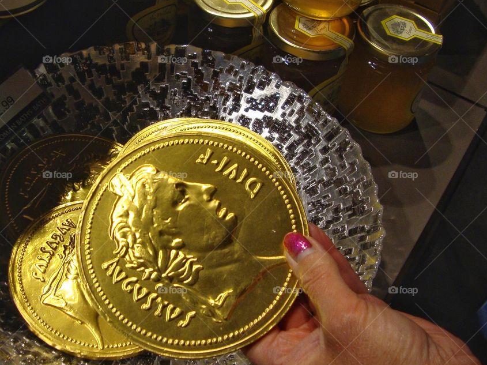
Of the giant gold chocolate coin near (189, 244) and the glass honey jar near (388, 68), the more remote from the camera is the glass honey jar.
The distance from the camera to the gold jar lid near (310, 34) is sixty-three centimetres.
The surface at (405, 254) sits sixty-five centimetres from the camera.
Comparing how far the surface at (247, 34) and the surface at (227, 342) are from the camera, the nearer is the surface at (227, 342).
In this image, the depth of the surface at (230, 221) is roughly fifty centimetres.
